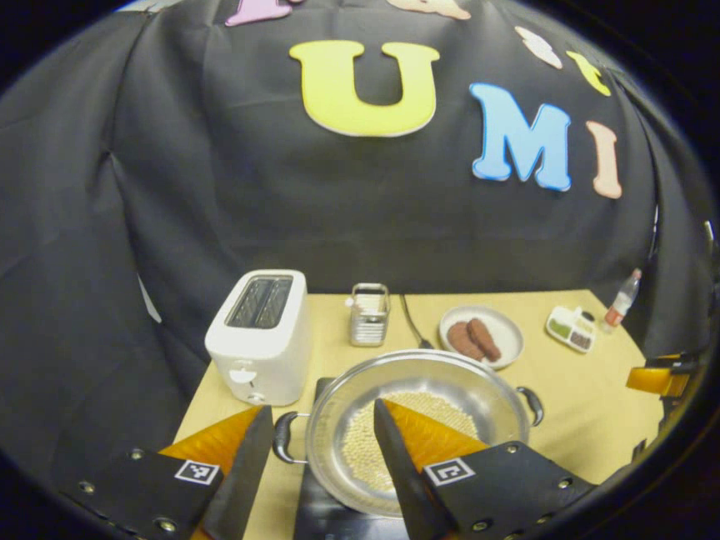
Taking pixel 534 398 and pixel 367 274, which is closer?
pixel 534 398

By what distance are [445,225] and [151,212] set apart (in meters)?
0.769

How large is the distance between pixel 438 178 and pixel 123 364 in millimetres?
976

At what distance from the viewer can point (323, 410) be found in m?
0.270

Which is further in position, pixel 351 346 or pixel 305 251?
pixel 305 251

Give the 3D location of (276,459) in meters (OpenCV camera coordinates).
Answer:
(-0.117, 0.333, 0.296)

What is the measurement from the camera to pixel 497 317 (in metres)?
0.617

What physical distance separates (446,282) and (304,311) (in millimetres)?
469

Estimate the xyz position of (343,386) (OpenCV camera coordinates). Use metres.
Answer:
(-0.017, 0.165, 0.304)

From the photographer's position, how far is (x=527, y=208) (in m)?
0.638

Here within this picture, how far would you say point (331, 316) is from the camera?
0.636 m

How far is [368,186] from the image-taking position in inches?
23.02

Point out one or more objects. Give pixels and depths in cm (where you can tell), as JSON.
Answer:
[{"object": "dark induction cooktop", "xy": [342, 523]}, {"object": "counter", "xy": [583, 424]}, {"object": "pot", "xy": [358, 446]}, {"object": "toaster", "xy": [259, 333], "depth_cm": 34.2}, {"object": "wire holder", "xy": [368, 313]}]

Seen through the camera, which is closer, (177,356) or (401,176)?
(401,176)

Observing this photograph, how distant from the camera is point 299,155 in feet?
1.734

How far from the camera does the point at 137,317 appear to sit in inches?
21.02

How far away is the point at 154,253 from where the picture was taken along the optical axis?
57.0cm

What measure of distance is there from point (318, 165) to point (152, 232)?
48.0 cm
